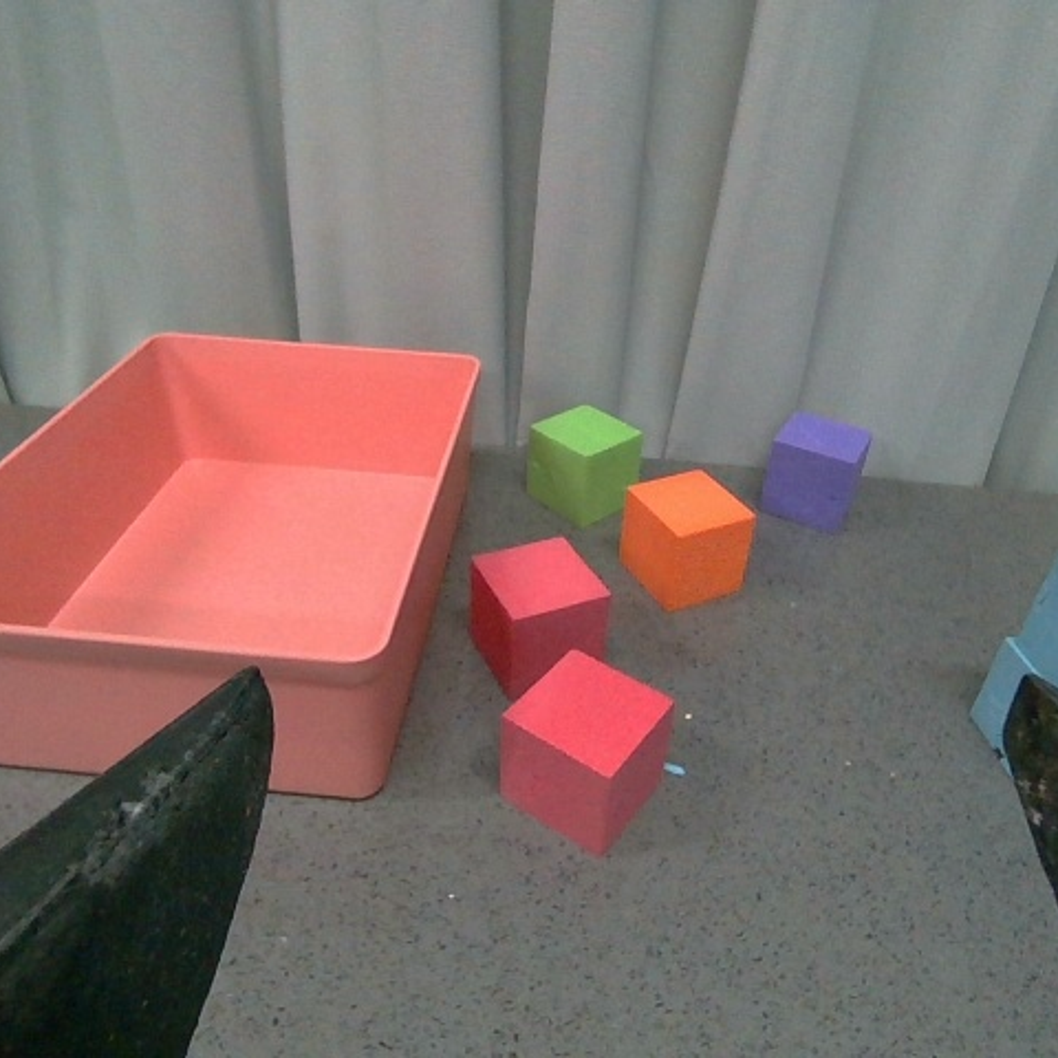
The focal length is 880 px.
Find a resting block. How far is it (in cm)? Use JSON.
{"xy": [583, 452], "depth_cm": 61.9}
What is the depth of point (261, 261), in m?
0.696
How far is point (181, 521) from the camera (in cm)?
62.6
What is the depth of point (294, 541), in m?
0.612
